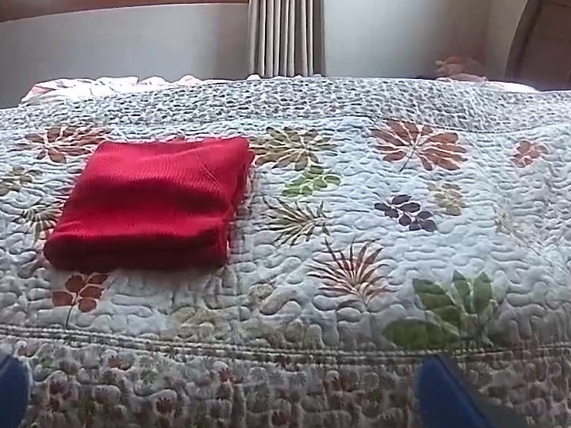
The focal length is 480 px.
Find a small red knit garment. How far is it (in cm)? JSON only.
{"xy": [144, 204], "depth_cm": 55.3}
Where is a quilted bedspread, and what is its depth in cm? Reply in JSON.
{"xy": [545, 239], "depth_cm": 52.2}
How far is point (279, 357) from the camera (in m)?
0.41
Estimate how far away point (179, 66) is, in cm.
234.8
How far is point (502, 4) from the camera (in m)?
1.92
